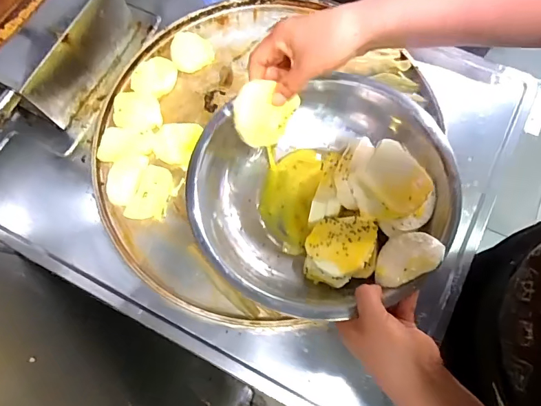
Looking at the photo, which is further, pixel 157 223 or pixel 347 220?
pixel 157 223

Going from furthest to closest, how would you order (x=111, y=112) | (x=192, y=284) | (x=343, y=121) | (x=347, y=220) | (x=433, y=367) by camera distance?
1. (x=111, y=112)
2. (x=192, y=284)
3. (x=343, y=121)
4. (x=347, y=220)
5. (x=433, y=367)

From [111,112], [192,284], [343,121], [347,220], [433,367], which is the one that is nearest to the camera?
[433,367]

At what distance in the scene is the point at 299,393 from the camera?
547 millimetres

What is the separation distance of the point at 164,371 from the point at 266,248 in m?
0.385

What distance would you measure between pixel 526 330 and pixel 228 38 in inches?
23.22

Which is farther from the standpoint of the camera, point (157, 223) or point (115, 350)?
point (115, 350)

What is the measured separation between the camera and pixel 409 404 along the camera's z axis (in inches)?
12.29

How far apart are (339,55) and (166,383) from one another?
0.587 m

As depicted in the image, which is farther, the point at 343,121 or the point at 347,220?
the point at 343,121

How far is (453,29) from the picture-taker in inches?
13.37

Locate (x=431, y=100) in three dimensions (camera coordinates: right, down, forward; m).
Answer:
(0.248, -0.158, 0.622)

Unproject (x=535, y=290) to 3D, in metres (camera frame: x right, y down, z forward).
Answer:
(0.192, 0.063, 0.291)

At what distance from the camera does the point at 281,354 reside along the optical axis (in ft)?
1.851

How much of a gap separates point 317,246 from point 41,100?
48.8cm

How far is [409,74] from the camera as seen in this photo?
622 millimetres

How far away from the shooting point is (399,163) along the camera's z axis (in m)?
0.401

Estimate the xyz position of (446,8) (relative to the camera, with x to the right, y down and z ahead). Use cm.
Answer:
(14.4, -15.9, 32.9)

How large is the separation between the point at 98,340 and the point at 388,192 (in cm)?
56.2

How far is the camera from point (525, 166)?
124.0 cm

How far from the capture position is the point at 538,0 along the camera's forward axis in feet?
1.010

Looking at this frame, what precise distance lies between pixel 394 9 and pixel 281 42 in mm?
104

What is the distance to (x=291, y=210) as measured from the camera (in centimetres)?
48.7
